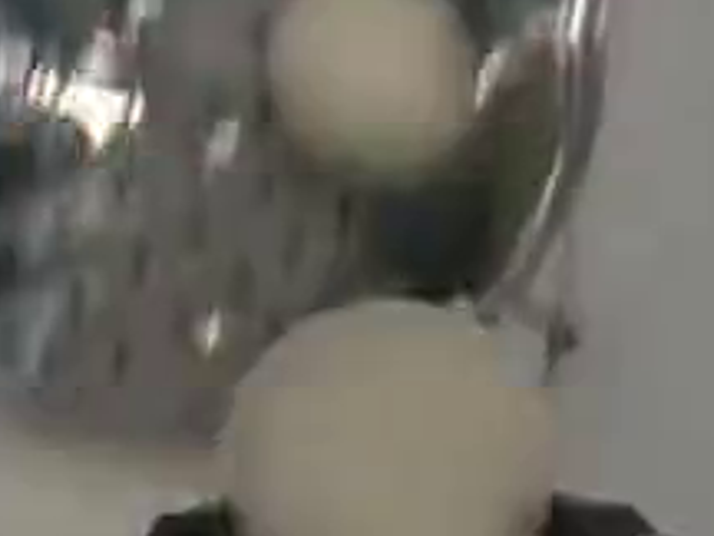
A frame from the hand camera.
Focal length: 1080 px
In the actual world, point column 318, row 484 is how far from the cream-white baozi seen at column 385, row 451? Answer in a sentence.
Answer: The distance is about 1.2 cm.
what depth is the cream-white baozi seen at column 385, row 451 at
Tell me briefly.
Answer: 18.2 cm from the camera.
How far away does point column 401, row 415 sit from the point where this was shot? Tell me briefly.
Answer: Depth: 18.5 cm.
